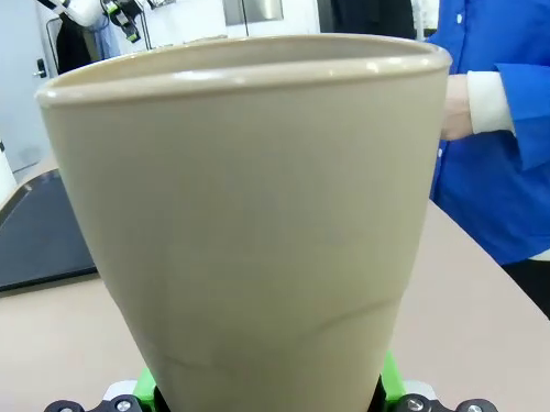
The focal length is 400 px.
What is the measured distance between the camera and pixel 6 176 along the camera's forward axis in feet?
2.63

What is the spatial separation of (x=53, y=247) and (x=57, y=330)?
0.14 metres

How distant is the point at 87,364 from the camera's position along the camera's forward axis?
249 mm

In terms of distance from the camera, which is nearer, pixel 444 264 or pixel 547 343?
pixel 547 343

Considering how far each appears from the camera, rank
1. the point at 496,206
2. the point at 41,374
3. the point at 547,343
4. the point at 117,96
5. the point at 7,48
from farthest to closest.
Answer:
the point at 7,48 → the point at 496,206 → the point at 41,374 → the point at 547,343 → the point at 117,96

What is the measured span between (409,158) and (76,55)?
438.1 cm

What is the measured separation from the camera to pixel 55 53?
3.52m

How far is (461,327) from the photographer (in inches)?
9.47

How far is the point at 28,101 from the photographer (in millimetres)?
3676

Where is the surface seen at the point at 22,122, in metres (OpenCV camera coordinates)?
(-2.779, -0.978, 3.755)

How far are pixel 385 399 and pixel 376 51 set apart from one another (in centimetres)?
9.3

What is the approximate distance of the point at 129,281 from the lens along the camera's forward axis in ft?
0.22

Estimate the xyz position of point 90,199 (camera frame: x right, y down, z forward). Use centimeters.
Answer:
(-3.0, -0.1, 6.0)

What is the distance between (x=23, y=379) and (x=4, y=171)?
751 millimetres

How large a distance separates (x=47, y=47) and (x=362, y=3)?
3.27 m

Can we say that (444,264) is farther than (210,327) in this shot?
Yes

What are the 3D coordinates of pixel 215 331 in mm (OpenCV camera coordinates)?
(-11, 23, 70)

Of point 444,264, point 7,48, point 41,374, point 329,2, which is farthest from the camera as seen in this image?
point 329,2

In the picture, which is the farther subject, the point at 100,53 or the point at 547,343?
the point at 100,53

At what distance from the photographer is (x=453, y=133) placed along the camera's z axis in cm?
43.8

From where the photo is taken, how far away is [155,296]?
68 mm

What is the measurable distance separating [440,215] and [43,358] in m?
0.38

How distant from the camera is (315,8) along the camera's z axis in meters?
4.47
